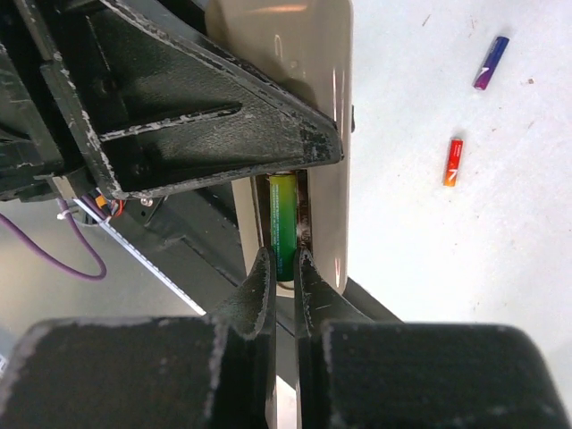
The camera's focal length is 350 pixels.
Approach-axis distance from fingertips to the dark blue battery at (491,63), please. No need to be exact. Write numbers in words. two hundred ten millimetres
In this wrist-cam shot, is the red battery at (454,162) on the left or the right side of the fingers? right
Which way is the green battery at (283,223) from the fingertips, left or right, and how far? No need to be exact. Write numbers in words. left one millimetre
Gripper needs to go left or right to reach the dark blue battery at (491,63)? right
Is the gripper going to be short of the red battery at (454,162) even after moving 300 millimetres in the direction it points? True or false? false
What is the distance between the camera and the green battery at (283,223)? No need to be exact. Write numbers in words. one hundred thirty-eight millimetres
